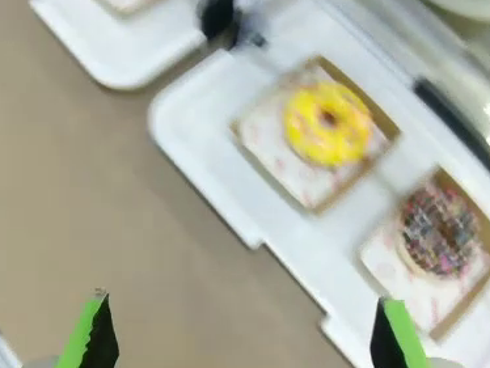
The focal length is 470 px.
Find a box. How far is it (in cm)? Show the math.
Position in the image: (313, 186)
Opposite edges: (274, 88), (357, 181)
Apparent size = √((357 − 274)² + (181 − 88)²) = 125 px
Physical size ≈ 13.6 cm
Distance = focal length × physical size ÷ apparent size = 470 × 13.6 ÷ 125 = 51.1 cm
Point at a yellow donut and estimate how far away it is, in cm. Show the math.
Position in the image: (325, 117)
Opposite edges: (284, 124), (370, 124)
Apparent size = 370 − 284 = 86 px
Physical size ≈ 9.1 cm
Distance = focal length × physical size ÷ apparent size = 470 × 9.1 ÷ 86 = 49.7 cm
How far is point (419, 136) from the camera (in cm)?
51.6
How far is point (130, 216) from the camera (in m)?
0.48
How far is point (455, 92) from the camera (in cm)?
32.4
